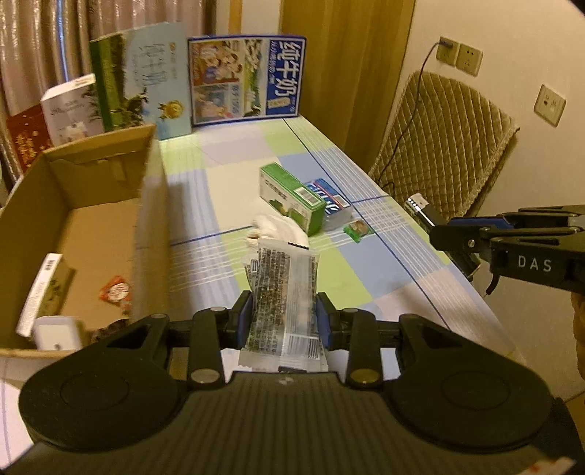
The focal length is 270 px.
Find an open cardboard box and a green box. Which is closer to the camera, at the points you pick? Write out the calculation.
Open cardboard box: at (146, 204), depth ≈ 24.0 cm
Green box: at (288, 197), depth ≈ 38.0 cm
Depths: 24.0 < 38.0
Closer to the camera: open cardboard box
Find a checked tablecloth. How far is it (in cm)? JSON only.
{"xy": [227, 156], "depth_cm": 52.7}
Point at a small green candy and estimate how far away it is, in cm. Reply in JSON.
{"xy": [357, 229], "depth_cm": 39.3}
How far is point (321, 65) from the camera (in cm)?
70.8
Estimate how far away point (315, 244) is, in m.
0.385
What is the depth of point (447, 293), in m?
0.333
